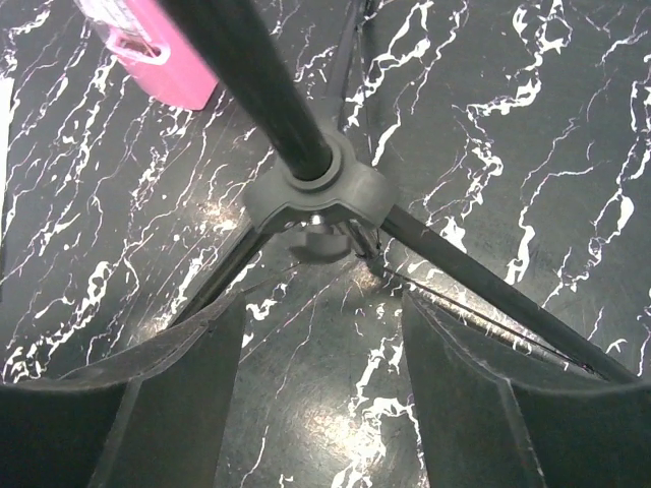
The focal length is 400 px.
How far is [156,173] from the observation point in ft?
1.38

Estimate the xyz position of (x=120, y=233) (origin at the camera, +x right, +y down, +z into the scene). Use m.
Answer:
(-0.215, -0.015, 0.414)

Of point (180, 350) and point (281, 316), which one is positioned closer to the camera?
point (180, 350)

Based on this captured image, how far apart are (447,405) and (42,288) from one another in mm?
469

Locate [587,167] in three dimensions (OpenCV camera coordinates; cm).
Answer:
(20.9, -6.5, 31.6)

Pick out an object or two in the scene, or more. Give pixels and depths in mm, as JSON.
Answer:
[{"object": "metronome", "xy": [152, 41], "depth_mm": 363}, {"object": "hub", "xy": [316, 183], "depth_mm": 163}]

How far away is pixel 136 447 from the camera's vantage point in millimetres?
65

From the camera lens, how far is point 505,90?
34.7cm

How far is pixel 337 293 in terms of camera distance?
0.34m

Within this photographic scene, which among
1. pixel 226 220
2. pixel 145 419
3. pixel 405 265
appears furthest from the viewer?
pixel 226 220

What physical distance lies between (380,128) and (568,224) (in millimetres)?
177

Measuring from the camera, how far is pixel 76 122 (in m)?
0.47

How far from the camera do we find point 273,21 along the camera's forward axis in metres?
0.43

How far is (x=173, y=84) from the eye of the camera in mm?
392

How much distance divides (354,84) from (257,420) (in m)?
0.32

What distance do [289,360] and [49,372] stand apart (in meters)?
0.26

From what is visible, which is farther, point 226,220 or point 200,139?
point 200,139

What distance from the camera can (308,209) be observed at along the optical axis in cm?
16.5
